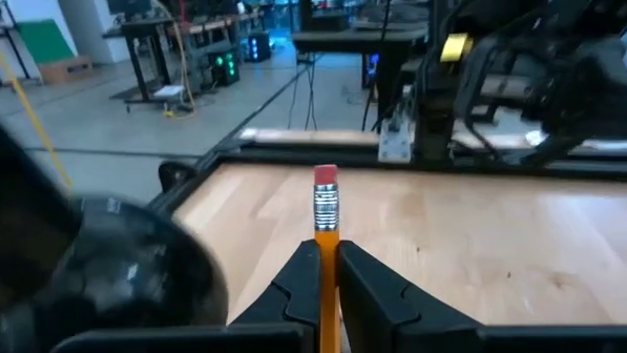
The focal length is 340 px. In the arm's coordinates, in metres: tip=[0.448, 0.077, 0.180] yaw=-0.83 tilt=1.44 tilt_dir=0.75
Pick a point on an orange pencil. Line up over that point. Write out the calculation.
Orange pencil: at (326, 227)
Where the gripper would land: (327, 251)
Error right in the image ≈ -0.001 m
Error up in the image ≈ -0.001 m
Image right, in the arm's axes = (cos(yaw), sin(yaw)) = (cos(-0.83), sin(-0.83)) = (0.675, -0.738)
Image up, in the arm's axes = (-sin(yaw), cos(yaw)) = (0.738, 0.675)
Move = error right · image right + error up · image up = -0.001 · (0.675, -0.738) + (-0.001) · (0.738, 0.675) = (-0.001, 0.000) m
Goal = tip + move = (0.448, 0.077) + (-0.001, 0.000) = (0.447, 0.077) m
Length of the move = √((-0.001)² + 0.000²) = 0.001 m
Already lined up (within 0.02 m)? 0.001 < 0.02, so yes
